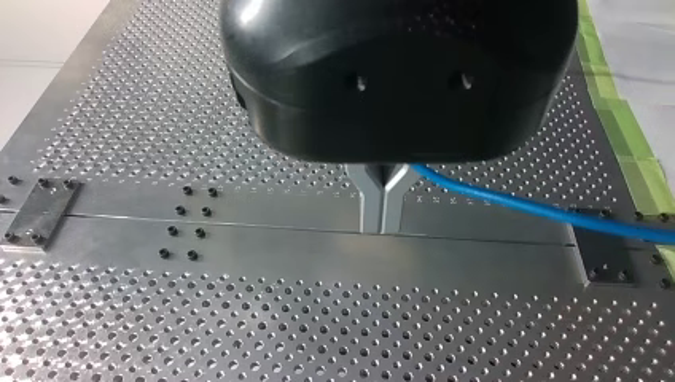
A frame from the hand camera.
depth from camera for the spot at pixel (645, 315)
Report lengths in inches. 19.1 in, roughly.
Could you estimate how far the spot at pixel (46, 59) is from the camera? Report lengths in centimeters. About 77.2 cm.
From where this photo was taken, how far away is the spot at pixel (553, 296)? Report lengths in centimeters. The depth is 49.5 cm.
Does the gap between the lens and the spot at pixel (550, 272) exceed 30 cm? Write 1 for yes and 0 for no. 1
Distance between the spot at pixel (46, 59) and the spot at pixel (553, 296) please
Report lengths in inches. 31.8 in or so.
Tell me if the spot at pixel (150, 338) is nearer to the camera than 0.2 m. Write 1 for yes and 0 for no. 0
